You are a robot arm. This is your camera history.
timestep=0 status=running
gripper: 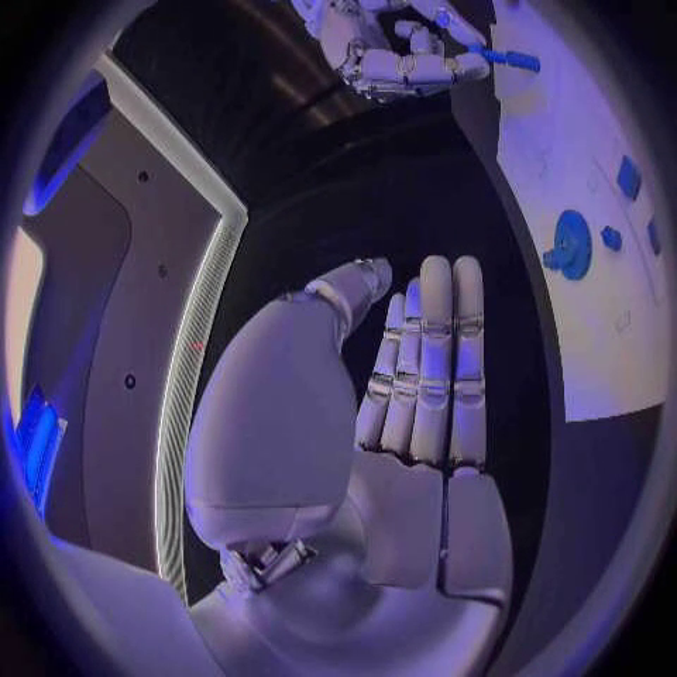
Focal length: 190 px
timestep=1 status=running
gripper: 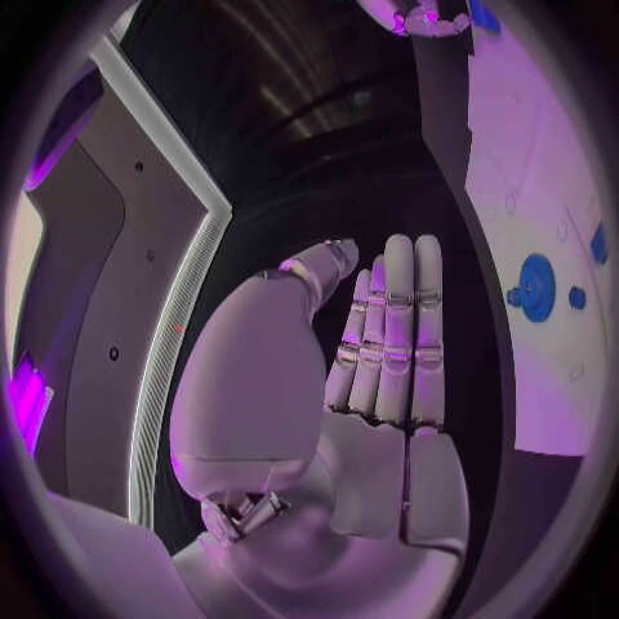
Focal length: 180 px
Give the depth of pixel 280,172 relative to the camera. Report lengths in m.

1.257

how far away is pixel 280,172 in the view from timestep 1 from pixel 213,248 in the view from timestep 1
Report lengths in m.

0.822

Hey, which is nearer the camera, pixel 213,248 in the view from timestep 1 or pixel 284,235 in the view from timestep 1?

pixel 284,235 in the view from timestep 1

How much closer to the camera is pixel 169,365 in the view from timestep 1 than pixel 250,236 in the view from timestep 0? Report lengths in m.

0.283

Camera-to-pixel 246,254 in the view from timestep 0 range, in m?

1.332

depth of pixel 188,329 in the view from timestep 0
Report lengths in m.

1.167

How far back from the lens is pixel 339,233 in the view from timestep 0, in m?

0.882

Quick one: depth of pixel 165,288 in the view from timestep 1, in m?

1.134

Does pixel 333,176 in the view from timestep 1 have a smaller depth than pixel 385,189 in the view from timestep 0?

No.

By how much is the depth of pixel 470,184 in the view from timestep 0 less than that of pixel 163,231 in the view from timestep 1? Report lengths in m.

0.478

